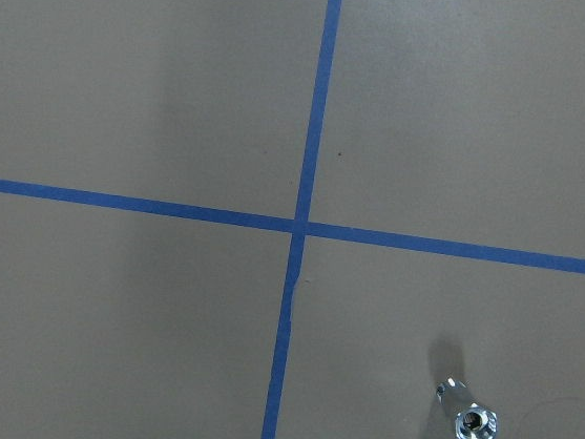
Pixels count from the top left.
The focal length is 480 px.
Guess how far the surface at (420, 311) is from the lens.
Answer:
0.352 m
please estimate depth for the surface at (533, 19)
Answer:
0.347 m
Along the viewing direction, how far away is the surface at (117, 93)?
Answer:
0.364 m
Estimate the distance that separates the surface at (376, 0) and the surface at (527, 305).
Answer:
0.244 m
Need depth of the surface at (290, 71) from the camera.
Answer:
0.357 m
Checking: how far is the surface at (305, 13) from my camera right now?
Answer:
0.356 m
